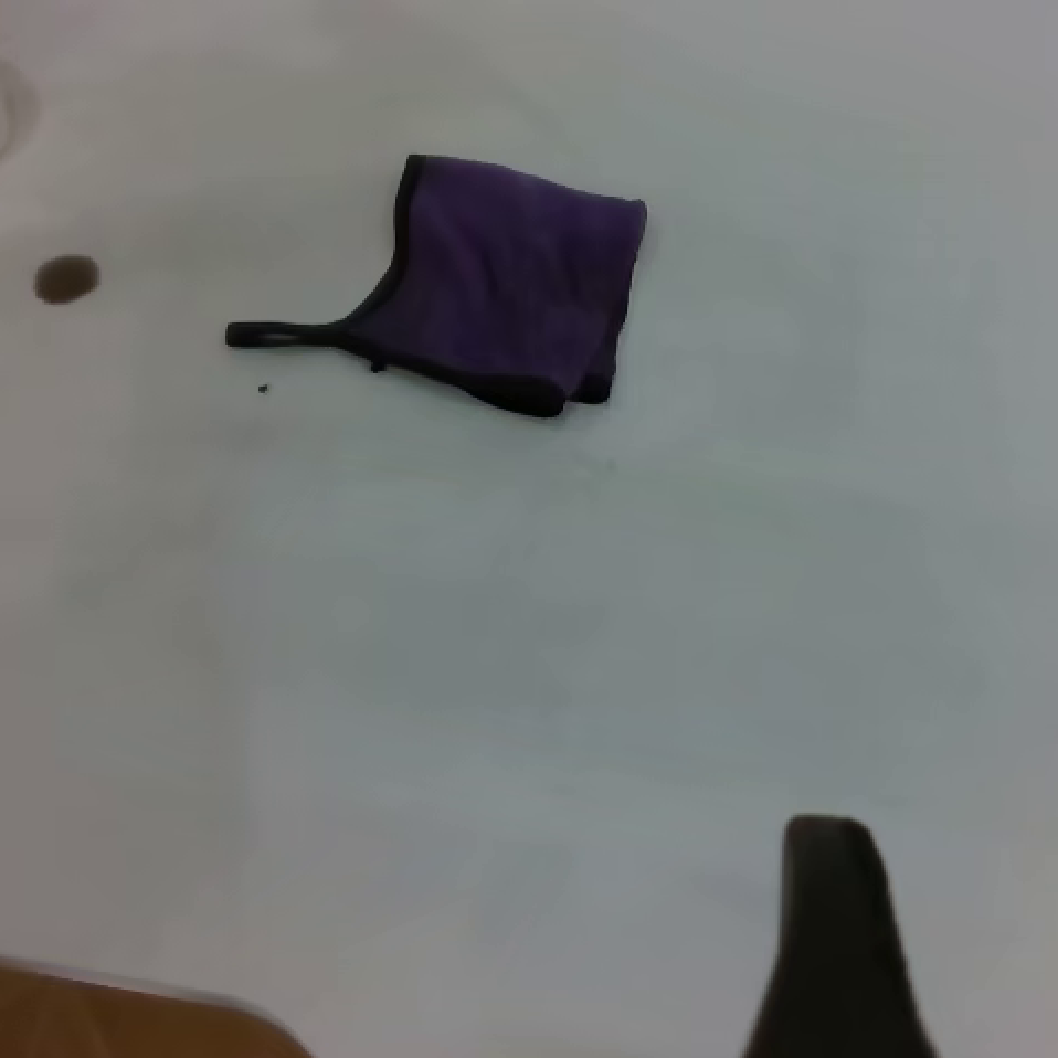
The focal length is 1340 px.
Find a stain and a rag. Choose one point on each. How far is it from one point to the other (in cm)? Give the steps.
Stain: at (65, 279), depth ≈ 59.6 cm
Rag: at (511, 274), depth ≈ 59.6 cm
Difference across the image ≈ 19.6 cm
Depth difference = 59.6 - 59.6 = 0.0 cm
Total distance = √(difference across the image² + depth difference²) = √(19.6² + 0.0²) = 19.6 cm
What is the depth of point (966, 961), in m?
0.46
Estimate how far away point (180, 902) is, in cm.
46.0
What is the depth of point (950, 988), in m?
0.45
